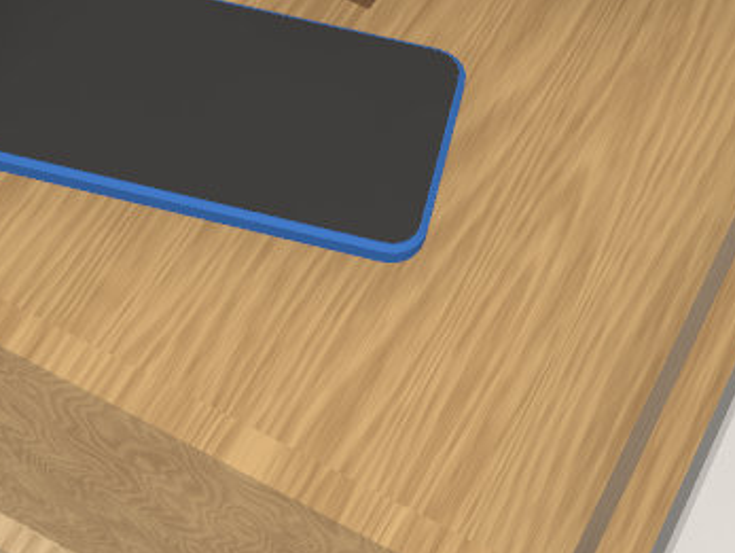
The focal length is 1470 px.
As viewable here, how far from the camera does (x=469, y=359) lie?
1.234 feet

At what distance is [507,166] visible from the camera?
0.407m

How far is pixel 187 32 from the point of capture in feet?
1.351

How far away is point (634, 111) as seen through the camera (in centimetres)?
41.9
